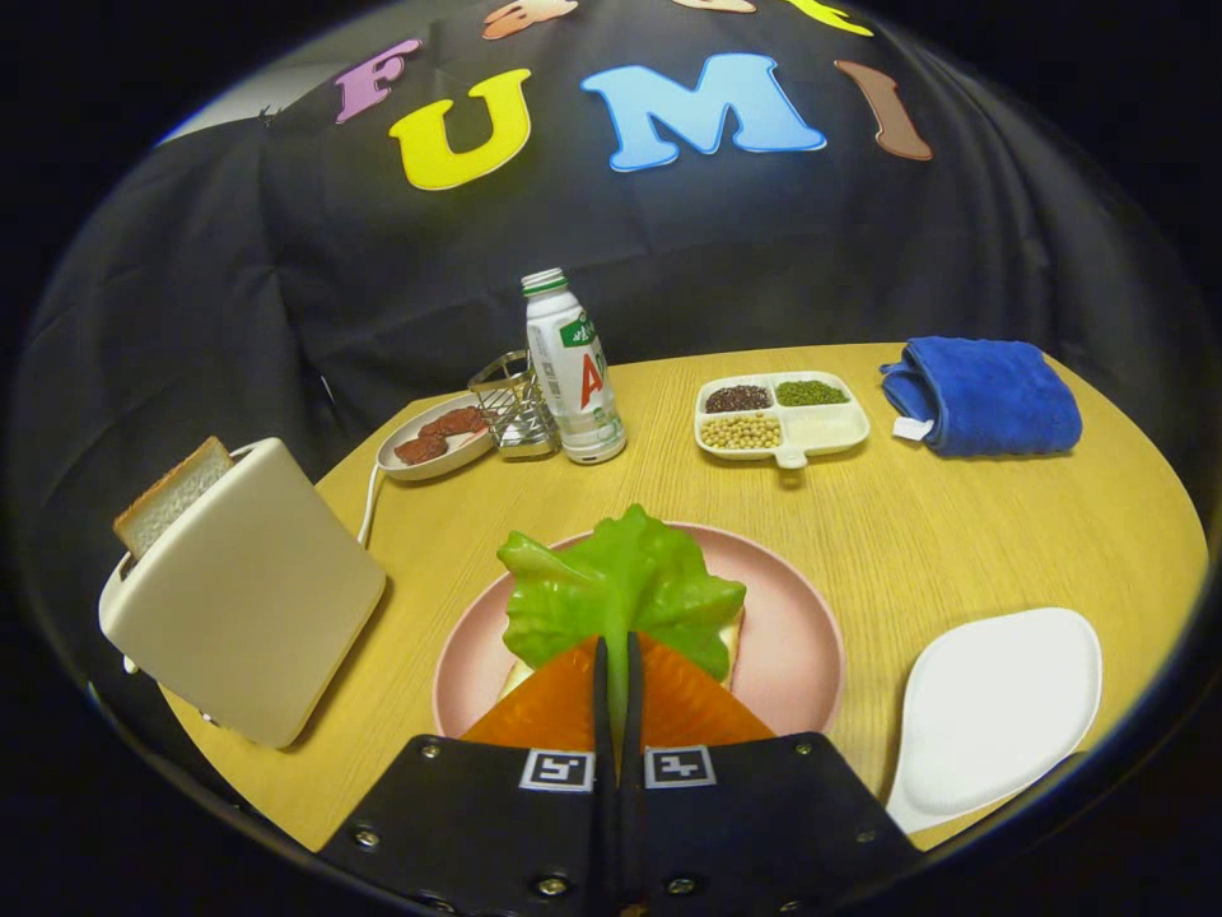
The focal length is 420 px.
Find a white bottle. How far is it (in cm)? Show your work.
Location: (573, 371)
Endpoints: (537, 376), (603, 358)
Size in pixels = sqrt((603 - 537)^2 + (376 - 358)^2) = 68 px
Real size: about 6.1 cm
Depth = focal length * real size / size in pixels = 420 * 6.1 / 68 = 37.7 cm
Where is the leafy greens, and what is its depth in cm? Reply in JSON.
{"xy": [616, 585], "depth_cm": 16.0}
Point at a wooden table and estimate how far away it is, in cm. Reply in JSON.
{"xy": [942, 535], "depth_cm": 22.1}
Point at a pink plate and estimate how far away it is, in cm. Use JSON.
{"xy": [793, 638], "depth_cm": 18.5}
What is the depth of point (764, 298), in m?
0.604
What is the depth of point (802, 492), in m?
0.303
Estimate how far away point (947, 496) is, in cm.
24.8
